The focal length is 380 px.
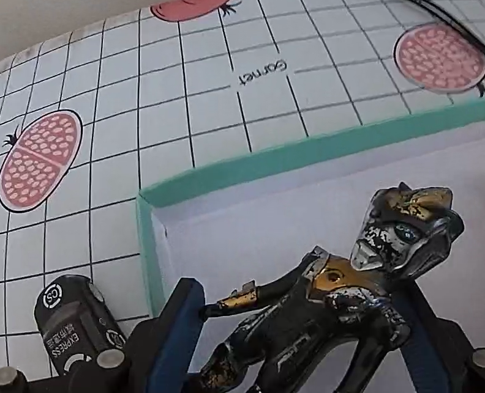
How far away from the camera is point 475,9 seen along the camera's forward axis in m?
0.218

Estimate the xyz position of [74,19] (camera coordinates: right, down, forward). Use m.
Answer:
(-0.167, -0.165, 0.307)

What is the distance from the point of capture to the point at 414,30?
0.211 meters

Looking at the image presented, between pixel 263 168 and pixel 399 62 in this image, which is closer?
pixel 263 168

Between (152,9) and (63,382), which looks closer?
(63,382)

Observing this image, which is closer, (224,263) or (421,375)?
(421,375)

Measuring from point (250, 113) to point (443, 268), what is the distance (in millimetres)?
121

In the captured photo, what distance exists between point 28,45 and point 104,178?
23.3 cm

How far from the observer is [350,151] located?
0.523ft

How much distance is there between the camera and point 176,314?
0.314 feet

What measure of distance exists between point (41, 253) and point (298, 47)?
186 mm

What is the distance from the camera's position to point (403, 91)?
0.189m

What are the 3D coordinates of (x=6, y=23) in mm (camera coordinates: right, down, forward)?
(-234, -160, 282)

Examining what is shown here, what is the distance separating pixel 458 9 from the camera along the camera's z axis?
0.219m

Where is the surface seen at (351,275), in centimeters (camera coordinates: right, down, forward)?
(3.0, 2.2, 9.9)

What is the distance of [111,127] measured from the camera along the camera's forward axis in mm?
202

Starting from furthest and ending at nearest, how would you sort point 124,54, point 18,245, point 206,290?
point 124,54 > point 18,245 > point 206,290

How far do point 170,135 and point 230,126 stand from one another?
32mm

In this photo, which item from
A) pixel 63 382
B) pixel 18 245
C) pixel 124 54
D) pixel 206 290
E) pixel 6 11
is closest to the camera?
pixel 63 382

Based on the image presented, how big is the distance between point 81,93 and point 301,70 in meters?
0.138

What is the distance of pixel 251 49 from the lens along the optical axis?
0.710 feet

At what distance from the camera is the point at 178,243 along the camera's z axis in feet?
0.537
